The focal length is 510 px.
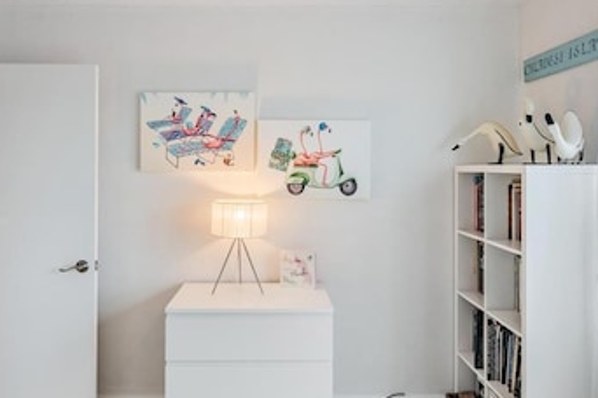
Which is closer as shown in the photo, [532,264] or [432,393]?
[532,264]

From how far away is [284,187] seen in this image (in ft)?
9.60

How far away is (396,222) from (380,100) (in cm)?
72

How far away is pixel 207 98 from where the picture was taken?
9.40 feet

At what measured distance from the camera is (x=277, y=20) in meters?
2.88

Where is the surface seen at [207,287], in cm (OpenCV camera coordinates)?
(-52, 49, 283)

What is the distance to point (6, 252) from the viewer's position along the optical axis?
8.88ft

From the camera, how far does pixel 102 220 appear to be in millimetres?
2903

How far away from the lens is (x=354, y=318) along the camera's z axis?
302 centimetres

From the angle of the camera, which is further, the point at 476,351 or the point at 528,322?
the point at 476,351

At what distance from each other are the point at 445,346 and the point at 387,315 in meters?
0.38

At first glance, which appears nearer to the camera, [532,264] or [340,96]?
[532,264]

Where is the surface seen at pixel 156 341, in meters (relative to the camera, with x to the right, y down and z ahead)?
(-0.83, 0.82, 2.96)

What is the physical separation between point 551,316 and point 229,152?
1.77 m

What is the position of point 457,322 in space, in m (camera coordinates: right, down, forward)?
(0.89, 0.69, 2.97)

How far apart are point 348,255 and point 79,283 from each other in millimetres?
1514

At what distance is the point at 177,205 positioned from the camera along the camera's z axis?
292cm

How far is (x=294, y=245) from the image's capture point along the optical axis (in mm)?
2971

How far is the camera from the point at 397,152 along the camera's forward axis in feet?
9.75

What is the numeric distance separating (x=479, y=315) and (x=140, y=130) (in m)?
2.15

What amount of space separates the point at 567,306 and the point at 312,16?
196 centimetres
